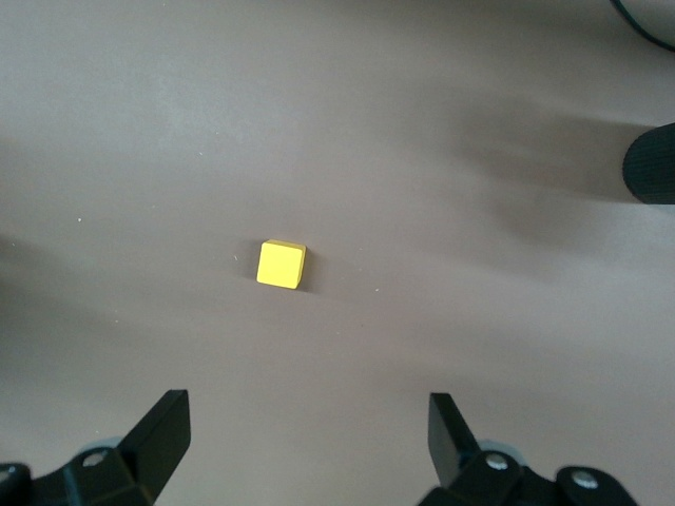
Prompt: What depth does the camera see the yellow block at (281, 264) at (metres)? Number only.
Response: 0.498

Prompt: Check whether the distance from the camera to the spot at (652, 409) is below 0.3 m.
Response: No.

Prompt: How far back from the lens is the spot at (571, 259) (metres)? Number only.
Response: 0.530

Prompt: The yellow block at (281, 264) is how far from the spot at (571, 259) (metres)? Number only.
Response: 0.375

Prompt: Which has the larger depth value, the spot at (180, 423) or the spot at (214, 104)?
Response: spot at (214, 104)

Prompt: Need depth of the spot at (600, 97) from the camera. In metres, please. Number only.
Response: 0.501

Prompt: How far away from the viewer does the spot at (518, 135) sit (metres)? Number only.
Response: 0.512

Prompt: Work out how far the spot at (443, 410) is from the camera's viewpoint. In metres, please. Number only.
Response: 0.132

